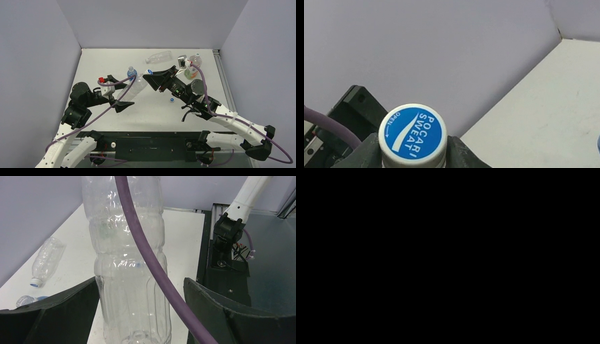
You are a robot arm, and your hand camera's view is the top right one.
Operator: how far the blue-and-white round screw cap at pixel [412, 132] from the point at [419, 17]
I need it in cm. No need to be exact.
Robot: About 63 cm.
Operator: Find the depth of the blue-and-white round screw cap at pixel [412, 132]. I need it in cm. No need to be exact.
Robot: That's 12 cm.
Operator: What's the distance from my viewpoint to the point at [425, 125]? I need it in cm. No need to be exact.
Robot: The camera is 13 cm from the point at [425, 125].
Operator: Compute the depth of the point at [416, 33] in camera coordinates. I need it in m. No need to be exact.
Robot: Approximately 0.72 m.
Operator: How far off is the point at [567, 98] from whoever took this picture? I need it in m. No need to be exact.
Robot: It's roughly 0.76 m from the lens.
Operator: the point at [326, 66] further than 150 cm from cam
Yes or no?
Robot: No.
